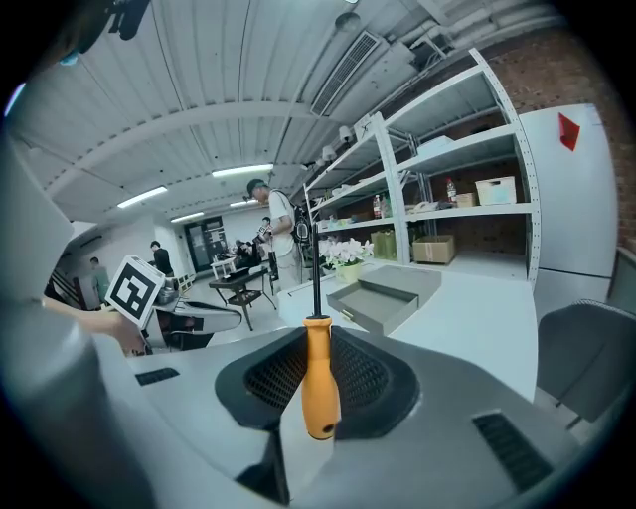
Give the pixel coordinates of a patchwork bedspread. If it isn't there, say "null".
null
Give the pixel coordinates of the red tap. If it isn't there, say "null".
null
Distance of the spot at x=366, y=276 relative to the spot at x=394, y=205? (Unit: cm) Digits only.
97.2
